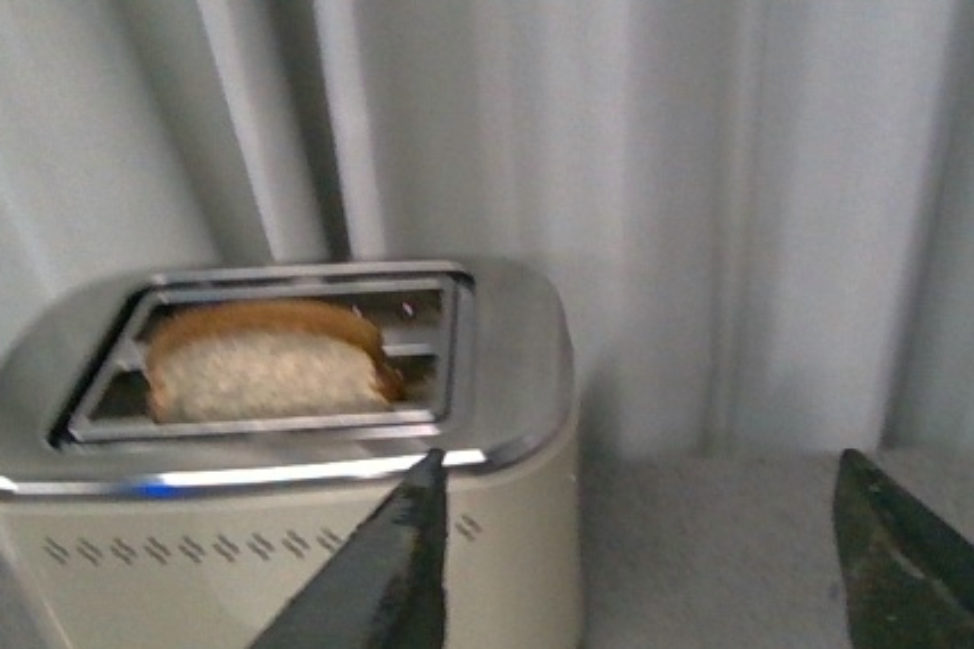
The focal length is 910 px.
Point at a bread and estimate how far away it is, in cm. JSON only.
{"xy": [237, 360], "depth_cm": 34.8}
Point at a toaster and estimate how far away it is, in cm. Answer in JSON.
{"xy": [155, 543], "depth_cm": 34.7}
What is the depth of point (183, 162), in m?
0.501
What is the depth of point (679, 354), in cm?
58.0
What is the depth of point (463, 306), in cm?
42.5
